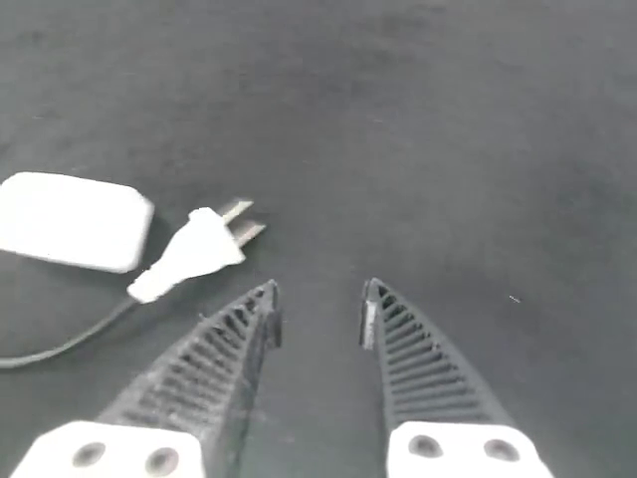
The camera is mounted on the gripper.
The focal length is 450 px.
Q: Which of the two, the point at x=564, y=28 or the white socket block located at x=70, y=220, is further from the camera?
A: The point at x=564, y=28
Q: Tell me the distance from the camera to the point at x=196, y=72. Round it. Say it as you would aloud.
A: Twenty centimetres
Q: Going by depth from the camera, is the point at x=216, y=438 the nearer one relative to the point at x=334, y=433?
A: Yes
Q: Camera distance of the point at x=547, y=322? Round it. Say it as you would aloud.
A: Seventeen centimetres
Q: Tell me: the point at x=124, y=167 or the point at x=389, y=345, which is nearer the camera?
A: The point at x=389, y=345
Q: How far is the point at x=547, y=322 from the white socket block located at x=70, y=220? Round it. Say it as you would aloud.
A: Eighteen centimetres
